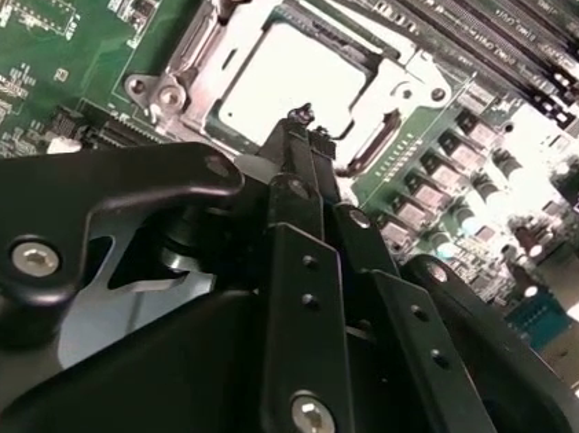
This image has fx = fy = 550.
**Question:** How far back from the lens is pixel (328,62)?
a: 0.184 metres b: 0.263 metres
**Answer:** a: 0.184 metres

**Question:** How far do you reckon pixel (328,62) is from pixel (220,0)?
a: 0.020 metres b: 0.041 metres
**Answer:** b: 0.041 metres

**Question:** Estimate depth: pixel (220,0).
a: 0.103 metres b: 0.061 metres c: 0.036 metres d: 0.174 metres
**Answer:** d: 0.174 metres

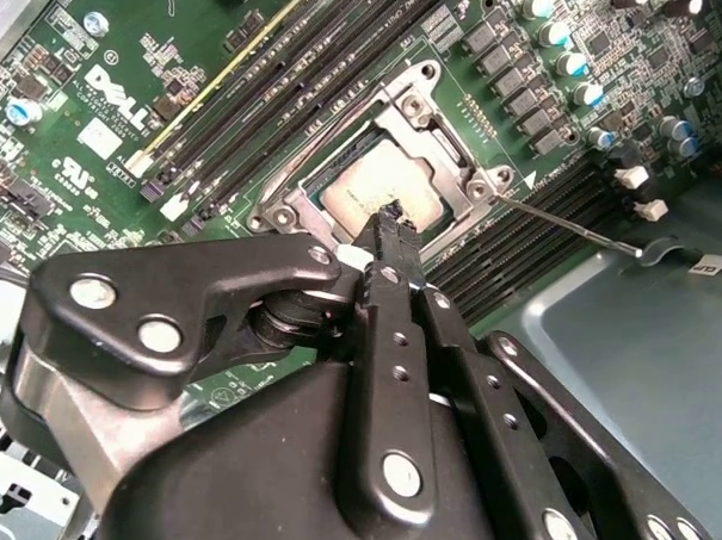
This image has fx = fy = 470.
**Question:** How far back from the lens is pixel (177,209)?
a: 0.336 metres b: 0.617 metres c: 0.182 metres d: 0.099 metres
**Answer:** c: 0.182 metres

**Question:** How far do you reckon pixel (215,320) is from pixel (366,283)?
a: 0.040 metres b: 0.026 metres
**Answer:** a: 0.040 metres

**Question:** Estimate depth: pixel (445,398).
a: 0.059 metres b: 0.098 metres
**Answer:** b: 0.098 metres

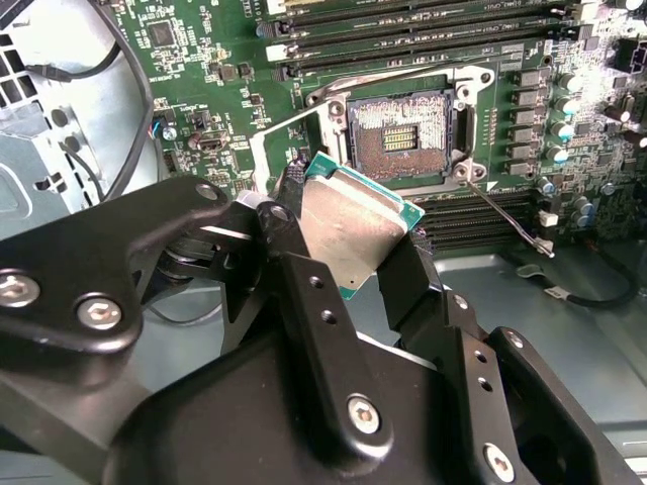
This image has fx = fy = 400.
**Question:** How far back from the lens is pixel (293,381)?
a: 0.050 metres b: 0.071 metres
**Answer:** b: 0.071 metres

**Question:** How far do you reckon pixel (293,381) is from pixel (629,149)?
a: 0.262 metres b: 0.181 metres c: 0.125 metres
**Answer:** a: 0.262 metres

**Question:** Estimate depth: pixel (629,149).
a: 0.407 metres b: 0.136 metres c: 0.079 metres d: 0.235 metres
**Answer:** d: 0.235 metres

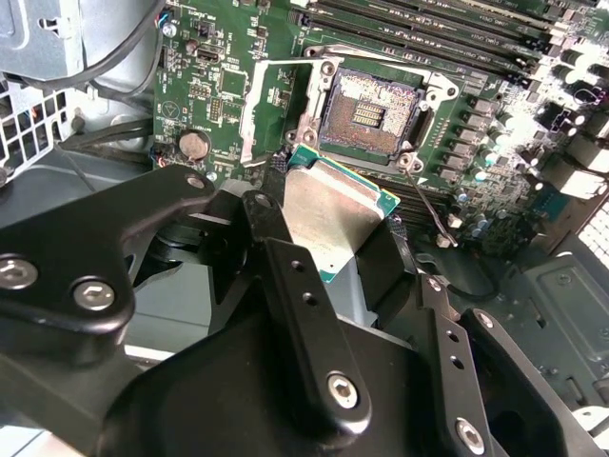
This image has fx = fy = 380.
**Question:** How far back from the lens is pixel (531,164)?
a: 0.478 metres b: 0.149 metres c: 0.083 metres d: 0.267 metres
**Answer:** d: 0.267 metres

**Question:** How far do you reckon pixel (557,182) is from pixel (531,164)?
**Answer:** 0.021 metres

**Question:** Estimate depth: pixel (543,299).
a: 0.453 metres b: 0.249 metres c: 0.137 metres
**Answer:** b: 0.249 metres

